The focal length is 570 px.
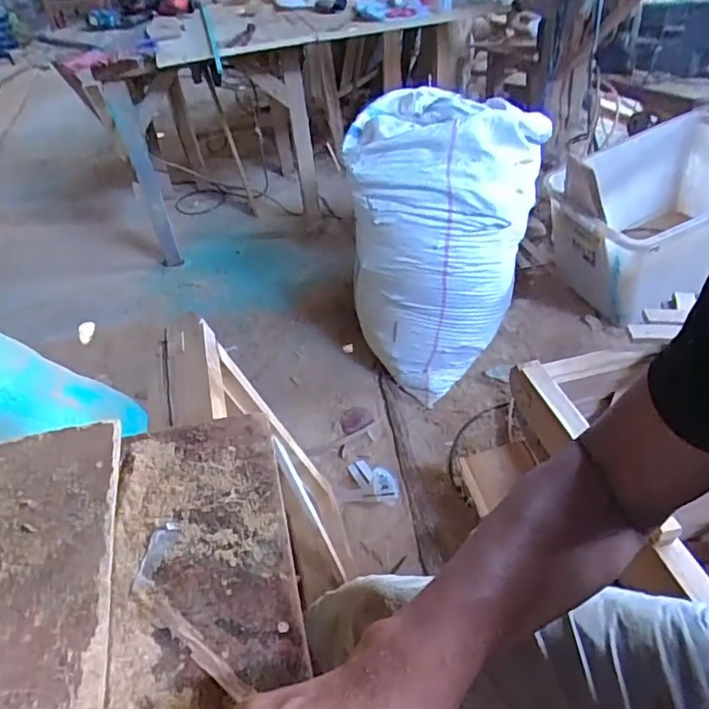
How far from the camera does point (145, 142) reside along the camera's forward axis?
81.03 inches

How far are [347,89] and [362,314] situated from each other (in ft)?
4.594

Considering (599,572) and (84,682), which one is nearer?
(84,682)

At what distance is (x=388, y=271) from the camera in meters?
1.447

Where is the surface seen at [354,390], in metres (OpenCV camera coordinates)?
(-0.001, 0.104, 1.665)

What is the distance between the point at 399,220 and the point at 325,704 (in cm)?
117.2

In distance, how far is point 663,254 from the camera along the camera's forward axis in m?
1.456

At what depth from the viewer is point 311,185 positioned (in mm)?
2188

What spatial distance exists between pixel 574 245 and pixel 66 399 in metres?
1.371

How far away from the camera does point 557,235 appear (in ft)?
5.477

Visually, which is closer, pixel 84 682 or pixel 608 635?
pixel 84 682

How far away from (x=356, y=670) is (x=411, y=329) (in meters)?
1.236

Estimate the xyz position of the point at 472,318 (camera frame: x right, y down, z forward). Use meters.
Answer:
(0.314, -0.097, 1.521)

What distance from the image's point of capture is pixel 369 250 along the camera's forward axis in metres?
1.459

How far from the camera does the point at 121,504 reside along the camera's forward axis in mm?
442

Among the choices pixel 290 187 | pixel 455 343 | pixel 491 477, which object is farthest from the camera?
pixel 290 187

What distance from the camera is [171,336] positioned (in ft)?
3.454

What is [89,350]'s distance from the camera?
6.056 feet

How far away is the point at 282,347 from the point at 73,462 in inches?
50.71

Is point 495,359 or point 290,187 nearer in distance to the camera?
point 495,359

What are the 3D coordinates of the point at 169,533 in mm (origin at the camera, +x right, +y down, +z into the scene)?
(-137, 132, 422)

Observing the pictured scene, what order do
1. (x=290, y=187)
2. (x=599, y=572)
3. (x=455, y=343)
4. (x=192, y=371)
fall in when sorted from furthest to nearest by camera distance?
(x=290, y=187) > (x=455, y=343) > (x=192, y=371) > (x=599, y=572)

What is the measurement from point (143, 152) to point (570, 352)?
1604 mm
